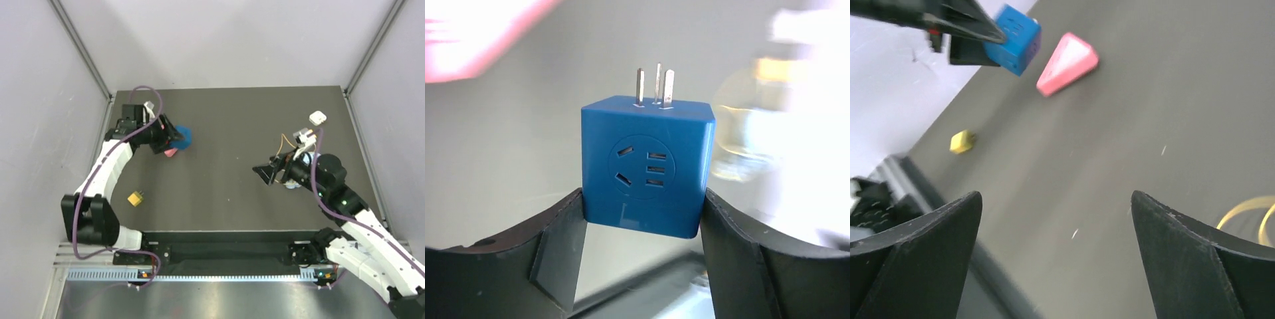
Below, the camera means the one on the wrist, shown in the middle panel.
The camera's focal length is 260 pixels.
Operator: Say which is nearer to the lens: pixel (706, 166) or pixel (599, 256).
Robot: pixel (706, 166)
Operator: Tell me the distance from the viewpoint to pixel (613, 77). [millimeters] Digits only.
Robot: 309
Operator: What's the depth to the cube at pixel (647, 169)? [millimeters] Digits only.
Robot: 116
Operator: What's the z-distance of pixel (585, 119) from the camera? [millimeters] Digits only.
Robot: 114
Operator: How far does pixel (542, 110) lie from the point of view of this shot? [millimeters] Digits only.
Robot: 267
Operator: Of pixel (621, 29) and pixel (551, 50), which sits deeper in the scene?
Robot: pixel (621, 29)
